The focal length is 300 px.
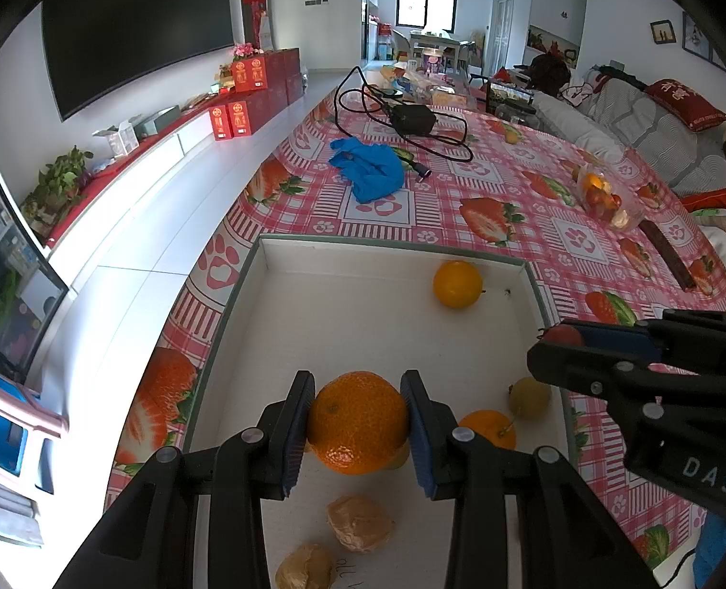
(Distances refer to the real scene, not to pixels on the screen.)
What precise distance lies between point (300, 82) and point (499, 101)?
7.828 feet

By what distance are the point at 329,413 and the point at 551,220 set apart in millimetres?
350

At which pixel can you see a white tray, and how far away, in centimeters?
(393, 252), 21.1 centimeters

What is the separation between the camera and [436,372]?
0.179 m

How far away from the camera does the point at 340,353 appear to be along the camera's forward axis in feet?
0.609

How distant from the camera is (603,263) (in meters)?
0.263

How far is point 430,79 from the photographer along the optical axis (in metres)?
0.814

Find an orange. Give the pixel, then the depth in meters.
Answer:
(458,284), 0.195 meters

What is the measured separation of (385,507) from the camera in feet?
0.414

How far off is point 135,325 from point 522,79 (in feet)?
10.153

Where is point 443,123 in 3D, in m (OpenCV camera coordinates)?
(0.159, -0.336, 0.491)

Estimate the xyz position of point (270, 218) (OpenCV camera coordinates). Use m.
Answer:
(-0.089, -0.073, 0.268)

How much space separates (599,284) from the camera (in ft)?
0.791

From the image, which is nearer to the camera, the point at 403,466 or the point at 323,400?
the point at 323,400

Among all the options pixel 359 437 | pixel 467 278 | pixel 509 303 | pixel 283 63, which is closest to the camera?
pixel 359 437

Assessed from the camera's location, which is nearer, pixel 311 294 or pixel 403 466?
pixel 403 466

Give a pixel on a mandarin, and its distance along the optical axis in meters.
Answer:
[357,422], 0.088 meters

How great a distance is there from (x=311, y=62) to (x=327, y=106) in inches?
172.64

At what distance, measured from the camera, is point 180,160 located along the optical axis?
147.3 centimetres

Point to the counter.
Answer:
(507, 180)

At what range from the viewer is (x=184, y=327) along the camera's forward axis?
17.2 cm
